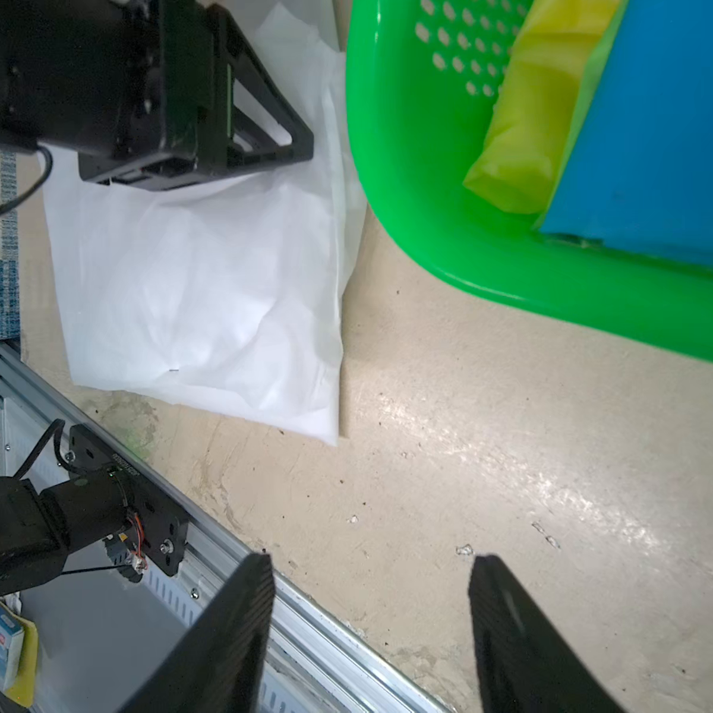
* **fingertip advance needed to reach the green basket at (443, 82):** 11.0 centimetres
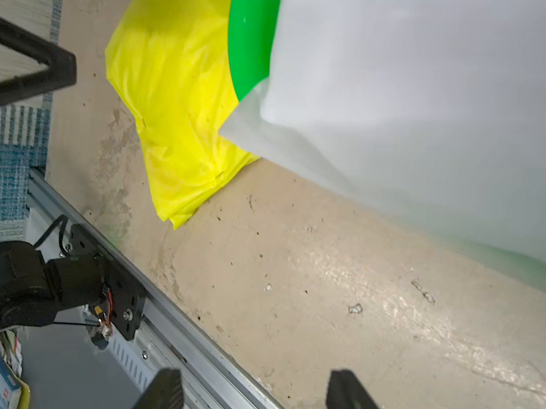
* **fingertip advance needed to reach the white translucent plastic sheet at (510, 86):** 3.7 centimetres
